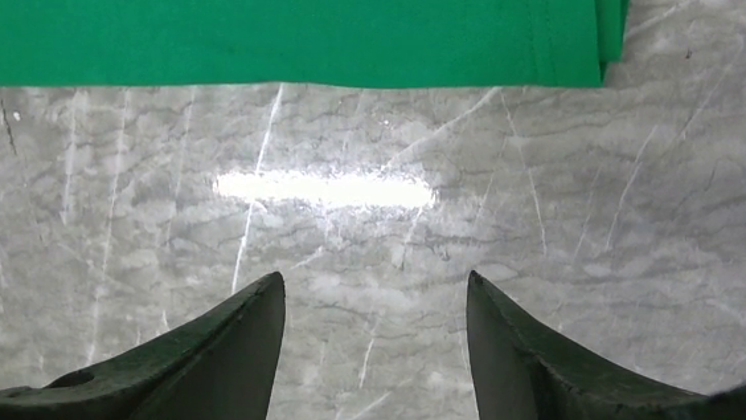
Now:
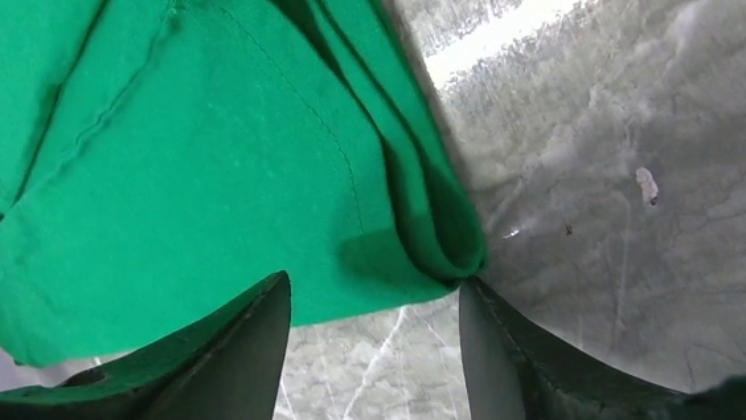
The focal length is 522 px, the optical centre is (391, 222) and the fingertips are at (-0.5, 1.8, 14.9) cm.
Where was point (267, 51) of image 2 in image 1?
out of view
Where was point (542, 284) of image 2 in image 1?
[641, 93]
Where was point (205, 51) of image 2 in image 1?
out of view
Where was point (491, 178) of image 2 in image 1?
out of view
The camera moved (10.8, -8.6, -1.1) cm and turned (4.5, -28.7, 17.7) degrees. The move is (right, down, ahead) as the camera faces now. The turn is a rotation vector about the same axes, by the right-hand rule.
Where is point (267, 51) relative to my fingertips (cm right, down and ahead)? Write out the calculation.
In image 1: out of view, so can't triangulate
Estimated depth ≈ 14.2 cm
Right of the camera = (x − centre x) × depth ÷ focal length = (267 − 391) × 14.2 ÷ 522 = -3.4 cm
Down from the camera = (y − centre y) × depth ÷ focal length = (51 − 222) × 14.2 ÷ 522 = -4.7 cm
From the fingertips = (right, down, depth) − fingertips = (-3.4, -4.7, 14.2) − (-0.5, 1.8, 14.9) = (-2.9, -6.5, -0.7) cm
Would closing now pinch that exact spot? no
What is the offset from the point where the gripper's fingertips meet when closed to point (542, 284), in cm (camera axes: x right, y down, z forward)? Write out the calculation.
In image 1: (641, 93)
Lens distortion: small
With the camera's turn undone = (641, 93) rotated by (-4.5, 28.7, -17.7) degrees = (1006, -68)
Parallax in x = 1006 − 542 = 464 px
Pixels from centre = 1006 − 391 = 615 px
Depth = (focal length × move right − pixels from centre × move ahead) ÷ parallax = (522 × 10.8 − 615 × (-1.1)) ÷ 464 = (5637.6 − (-676.5)) ÷ 464 = 6314.1 ÷ 464 = 13.6 cm
Right of the camera = (x − centre x) × depth ÷ focal length = (542 − 391) × 13.6 ÷ 522 = 3.9 cm
Down from the camera = (y − centre y) × depth ÷ focal length = (284 − 222) × 13.6 ÷ 522 = 1.6 cm
From the fingertips = (right, down, depth) − fingertips = (3.9, 1.6, 13.6) − (-0.5, 1.8, 14.9) = (4.4, -0.2, -1.3) cm
Would closing now pinch that exact spot? maybe
